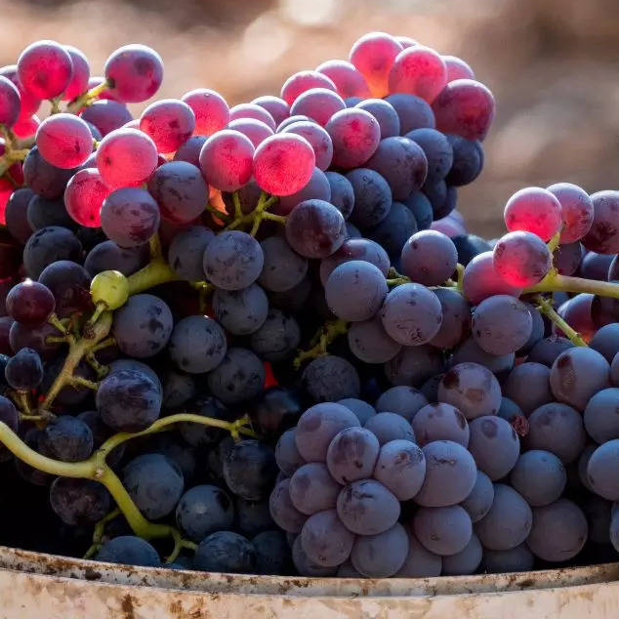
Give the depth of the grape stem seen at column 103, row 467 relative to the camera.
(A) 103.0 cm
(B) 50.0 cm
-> (B)
